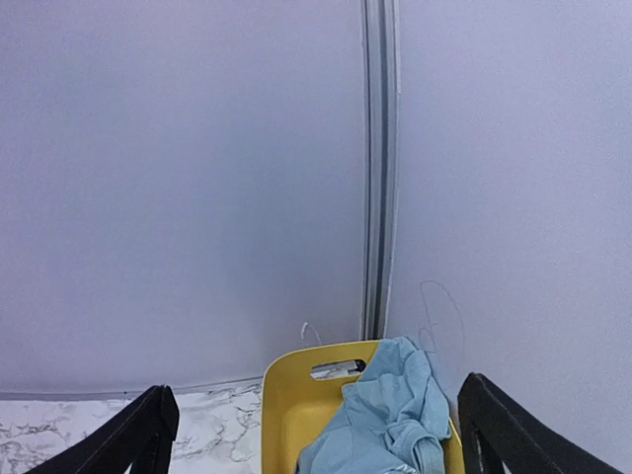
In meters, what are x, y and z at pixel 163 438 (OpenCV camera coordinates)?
(-0.043, 0.060, 0.082)

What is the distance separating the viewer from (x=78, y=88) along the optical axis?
32.0 cm

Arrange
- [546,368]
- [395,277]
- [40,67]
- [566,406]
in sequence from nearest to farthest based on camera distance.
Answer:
1. [566,406]
2. [546,368]
3. [40,67]
4. [395,277]

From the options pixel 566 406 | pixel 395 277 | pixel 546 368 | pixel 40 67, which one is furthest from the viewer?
pixel 395 277

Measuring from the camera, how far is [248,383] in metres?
0.529

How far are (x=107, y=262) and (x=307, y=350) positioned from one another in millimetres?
303

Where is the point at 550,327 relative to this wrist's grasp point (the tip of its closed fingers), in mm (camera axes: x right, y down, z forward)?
(172, 14, 101)

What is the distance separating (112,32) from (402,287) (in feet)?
1.636

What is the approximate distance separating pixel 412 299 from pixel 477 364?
14.7 centimetres

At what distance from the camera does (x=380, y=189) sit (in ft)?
1.453

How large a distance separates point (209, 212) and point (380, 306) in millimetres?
296

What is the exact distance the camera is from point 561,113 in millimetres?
163

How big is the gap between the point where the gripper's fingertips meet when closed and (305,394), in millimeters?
419

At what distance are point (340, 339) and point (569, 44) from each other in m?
0.522

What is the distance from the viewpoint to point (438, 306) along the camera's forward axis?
0.361 metres

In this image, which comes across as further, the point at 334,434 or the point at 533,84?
the point at 334,434

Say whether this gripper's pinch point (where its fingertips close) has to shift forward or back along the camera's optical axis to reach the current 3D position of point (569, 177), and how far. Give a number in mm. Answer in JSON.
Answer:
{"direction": "forward", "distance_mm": 74}

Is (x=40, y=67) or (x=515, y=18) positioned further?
(x=40, y=67)

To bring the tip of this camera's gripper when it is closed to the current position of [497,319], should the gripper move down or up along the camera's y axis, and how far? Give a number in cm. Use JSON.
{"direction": "down", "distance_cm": 2.2}

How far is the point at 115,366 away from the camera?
0.489 m

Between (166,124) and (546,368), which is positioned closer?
(546,368)

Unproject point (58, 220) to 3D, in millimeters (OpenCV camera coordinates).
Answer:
(-338, -19, 377)

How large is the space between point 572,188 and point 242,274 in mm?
405

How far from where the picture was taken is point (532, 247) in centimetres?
21.0

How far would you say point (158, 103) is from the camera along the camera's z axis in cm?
35.3

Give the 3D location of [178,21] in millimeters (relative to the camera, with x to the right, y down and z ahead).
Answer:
(-148, -244, 318)

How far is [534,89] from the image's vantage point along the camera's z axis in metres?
0.180
